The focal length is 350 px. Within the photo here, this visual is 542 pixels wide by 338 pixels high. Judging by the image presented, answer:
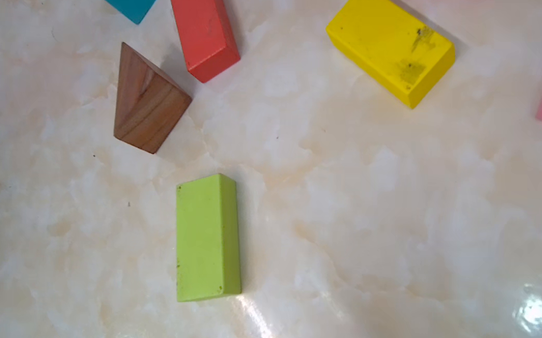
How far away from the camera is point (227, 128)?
220 mm

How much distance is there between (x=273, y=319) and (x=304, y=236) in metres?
0.041

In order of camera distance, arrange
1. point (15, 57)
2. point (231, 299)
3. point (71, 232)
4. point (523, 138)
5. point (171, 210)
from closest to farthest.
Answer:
1. point (523, 138)
2. point (231, 299)
3. point (171, 210)
4. point (71, 232)
5. point (15, 57)

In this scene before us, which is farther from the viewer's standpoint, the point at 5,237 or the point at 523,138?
the point at 5,237

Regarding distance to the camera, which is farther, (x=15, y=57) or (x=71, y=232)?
(x=15, y=57)

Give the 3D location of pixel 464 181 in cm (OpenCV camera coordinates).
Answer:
(8.7, 0.5, 14.4)

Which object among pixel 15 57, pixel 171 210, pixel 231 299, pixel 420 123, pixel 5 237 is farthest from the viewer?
pixel 15 57

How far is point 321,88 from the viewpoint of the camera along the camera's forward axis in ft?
0.644

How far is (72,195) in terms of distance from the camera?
27.2 cm

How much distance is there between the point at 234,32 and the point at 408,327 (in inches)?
7.61

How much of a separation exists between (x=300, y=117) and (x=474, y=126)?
0.296 feet

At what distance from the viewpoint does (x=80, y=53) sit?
314 millimetres

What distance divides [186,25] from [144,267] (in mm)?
141

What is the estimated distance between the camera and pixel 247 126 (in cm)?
21.3

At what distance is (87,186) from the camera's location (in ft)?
0.875

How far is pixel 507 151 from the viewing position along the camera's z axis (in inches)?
5.46

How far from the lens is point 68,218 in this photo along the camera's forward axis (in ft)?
0.877

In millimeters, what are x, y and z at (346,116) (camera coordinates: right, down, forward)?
(41, -26, 183)

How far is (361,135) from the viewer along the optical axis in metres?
0.176

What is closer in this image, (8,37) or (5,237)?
(5,237)

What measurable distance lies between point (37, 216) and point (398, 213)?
26.0cm

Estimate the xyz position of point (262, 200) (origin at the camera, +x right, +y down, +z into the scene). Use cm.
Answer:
(-0.3, 1.7, 19.3)

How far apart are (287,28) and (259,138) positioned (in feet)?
0.216
